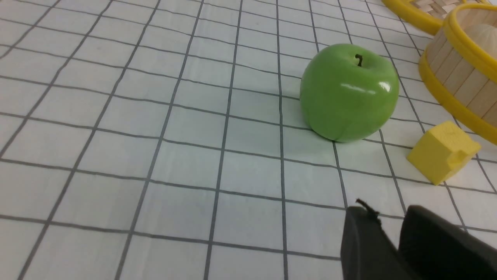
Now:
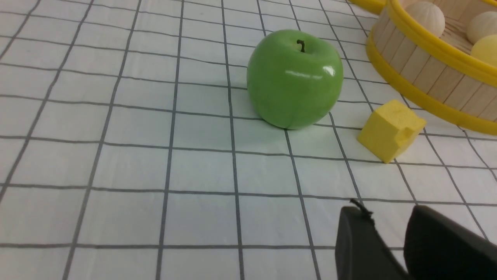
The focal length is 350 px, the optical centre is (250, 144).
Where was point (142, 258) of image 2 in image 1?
[192, 251]
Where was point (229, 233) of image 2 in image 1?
[275, 237]
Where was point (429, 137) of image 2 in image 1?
[481, 163]
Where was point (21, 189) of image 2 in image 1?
[87, 175]
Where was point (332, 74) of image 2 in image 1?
[388, 90]
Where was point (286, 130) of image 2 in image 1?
[334, 142]
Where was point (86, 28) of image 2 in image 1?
[150, 31]
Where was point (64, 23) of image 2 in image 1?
[131, 25]
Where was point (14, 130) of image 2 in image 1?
[82, 120]
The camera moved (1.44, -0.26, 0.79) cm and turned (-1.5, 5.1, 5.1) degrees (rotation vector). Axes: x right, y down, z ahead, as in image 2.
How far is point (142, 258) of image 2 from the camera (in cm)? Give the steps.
In image 1: (192, 251)
Lens distortion: small
Without the rotation = (192, 251) rotated by (1.5, -5.1, -5.1) degrees = (170, 249)
Disparity in x = 170 - 142 = 28 px
Pixels from centre = 170 - 250 = -80 px
Depth = (focal length · move right - pixels from centre · move ahead) / disparity = (350 · 1.44 - (-80) · 0.79) / 28 = (504 - (-63.2)) / 28 = 567.2 / 28 = 20.3 cm
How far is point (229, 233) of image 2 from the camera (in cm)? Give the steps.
In image 1: (275, 237)
Lens distortion: small
Without the rotation = (275, 237) rotated by (1.5, -5.1, -5.1) degrees = (251, 226)
Disparity in x = 251 - 229 = 22 px
Pixels from centre = 251 - 250 = 1 px
Depth = (focal length · move right - pixels from centre · move ahead) / disparity = (350 · 1.44 - 1 · 0.79) / 22 = (504 - 0.79) / 22 = 503.21 / 22 = 22.9 cm
